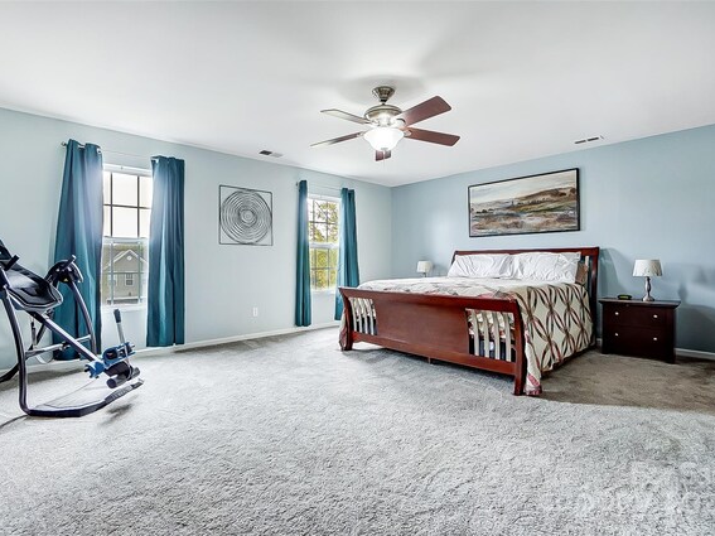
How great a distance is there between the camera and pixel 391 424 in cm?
245

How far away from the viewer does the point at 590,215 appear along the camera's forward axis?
190 inches

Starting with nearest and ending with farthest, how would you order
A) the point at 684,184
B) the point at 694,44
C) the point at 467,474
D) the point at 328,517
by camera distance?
the point at 328,517 < the point at 467,474 < the point at 694,44 < the point at 684,184

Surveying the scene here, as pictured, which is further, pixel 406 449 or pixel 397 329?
pixel 397 329

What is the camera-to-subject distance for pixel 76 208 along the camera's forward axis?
148 inches

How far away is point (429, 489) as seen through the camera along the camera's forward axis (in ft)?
5.72

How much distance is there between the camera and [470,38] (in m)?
2.41

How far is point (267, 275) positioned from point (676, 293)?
4.90 m

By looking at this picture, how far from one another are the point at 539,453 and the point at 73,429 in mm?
2776

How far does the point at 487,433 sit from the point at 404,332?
1.67 m

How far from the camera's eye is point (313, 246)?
607 cm

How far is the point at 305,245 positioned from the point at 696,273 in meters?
4.68

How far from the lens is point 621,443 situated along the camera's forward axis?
2160 mm

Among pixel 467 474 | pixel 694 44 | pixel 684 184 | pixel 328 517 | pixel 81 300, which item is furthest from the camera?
pixel 684 184

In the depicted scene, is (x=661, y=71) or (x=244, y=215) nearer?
(x=661, y=71)

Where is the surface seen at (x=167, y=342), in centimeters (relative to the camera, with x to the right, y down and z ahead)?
(-215, 84, 434)

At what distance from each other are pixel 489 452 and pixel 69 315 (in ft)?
12.8

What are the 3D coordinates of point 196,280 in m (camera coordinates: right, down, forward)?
(-1.97, 0.15, 4.69)

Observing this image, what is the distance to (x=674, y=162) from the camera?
4.19m

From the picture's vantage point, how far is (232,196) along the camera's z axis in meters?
5.03

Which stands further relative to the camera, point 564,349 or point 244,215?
point 244,215

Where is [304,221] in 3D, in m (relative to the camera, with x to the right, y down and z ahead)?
(-0.79, -0.69, 5.68)

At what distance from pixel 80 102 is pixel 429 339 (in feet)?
12.5
